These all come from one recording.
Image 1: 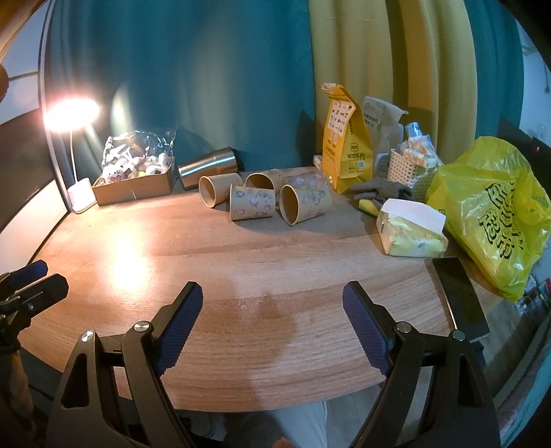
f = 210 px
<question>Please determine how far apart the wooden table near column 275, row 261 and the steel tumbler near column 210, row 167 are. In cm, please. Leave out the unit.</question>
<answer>33.2</answer>
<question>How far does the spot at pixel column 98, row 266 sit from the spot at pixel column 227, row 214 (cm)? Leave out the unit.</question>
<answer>29.7</answer>
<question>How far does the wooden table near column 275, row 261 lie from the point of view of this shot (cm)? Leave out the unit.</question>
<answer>33.2</answer>
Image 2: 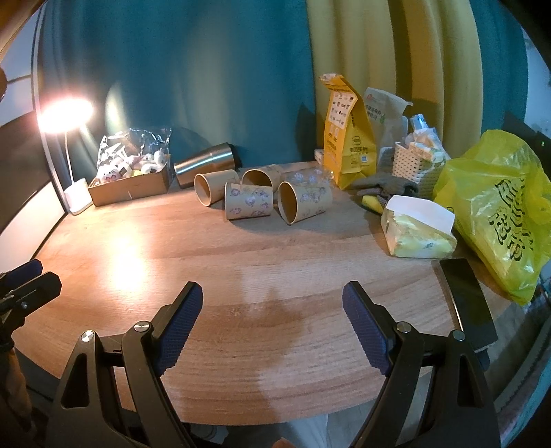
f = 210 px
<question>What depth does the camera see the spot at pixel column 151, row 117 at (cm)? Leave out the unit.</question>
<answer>47.9</answer>
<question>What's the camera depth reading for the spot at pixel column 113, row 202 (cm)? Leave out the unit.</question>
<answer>48.1</answer>
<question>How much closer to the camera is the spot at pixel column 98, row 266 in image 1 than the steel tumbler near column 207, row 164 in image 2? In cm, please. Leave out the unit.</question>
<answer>19.9</answer>
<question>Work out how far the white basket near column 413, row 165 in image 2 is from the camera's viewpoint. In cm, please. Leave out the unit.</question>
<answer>35.9</answer>
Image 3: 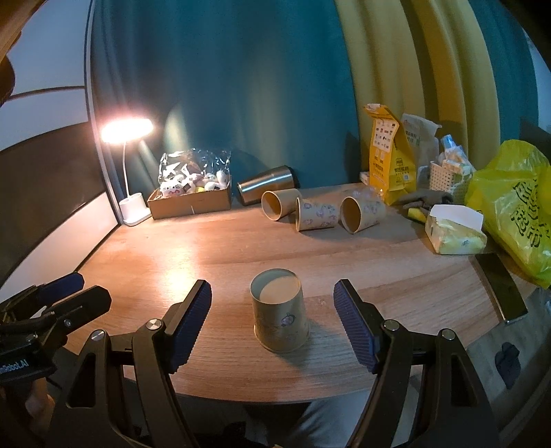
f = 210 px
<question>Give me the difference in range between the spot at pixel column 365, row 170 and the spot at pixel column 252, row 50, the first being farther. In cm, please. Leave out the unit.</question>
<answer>21.0</answer>
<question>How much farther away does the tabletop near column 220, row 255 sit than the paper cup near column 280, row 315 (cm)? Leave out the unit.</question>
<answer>21.6</answer>
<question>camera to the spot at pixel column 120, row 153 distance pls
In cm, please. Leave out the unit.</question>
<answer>58.3</answer>
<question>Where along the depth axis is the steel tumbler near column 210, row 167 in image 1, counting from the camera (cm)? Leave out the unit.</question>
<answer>52.7</answer>
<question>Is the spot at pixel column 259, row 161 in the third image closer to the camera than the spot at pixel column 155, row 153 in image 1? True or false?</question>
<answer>false</answer>
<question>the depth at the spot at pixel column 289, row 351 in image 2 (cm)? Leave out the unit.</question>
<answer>20.4</answer>
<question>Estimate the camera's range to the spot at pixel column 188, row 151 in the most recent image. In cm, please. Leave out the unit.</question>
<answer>58.3</answer>
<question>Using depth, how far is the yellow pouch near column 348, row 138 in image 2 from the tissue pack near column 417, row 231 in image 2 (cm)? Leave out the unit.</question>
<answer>24.7</answer>
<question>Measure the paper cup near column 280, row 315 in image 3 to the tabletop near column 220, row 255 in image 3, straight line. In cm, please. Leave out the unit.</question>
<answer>24.4</answer>
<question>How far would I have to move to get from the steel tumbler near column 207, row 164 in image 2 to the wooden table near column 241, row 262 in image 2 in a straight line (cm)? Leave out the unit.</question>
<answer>30.6</answer>
